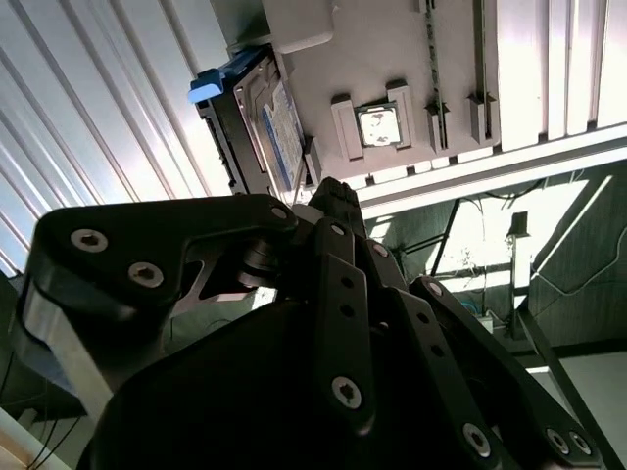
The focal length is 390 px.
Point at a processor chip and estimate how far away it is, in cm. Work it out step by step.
Pixel: (377, 119)
Edges: (376, 107), (382, 145)
Apparent size = sqrt((382 - 376)^2 + (145 - 107)^2) = 38 px
True size: about 3.3 cm
Depth = focal length * true size / apparent size = 390 * 3.3 / 38 = 33.9 cm
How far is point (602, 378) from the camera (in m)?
1.630
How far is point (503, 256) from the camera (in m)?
1.439
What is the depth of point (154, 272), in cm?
7.6
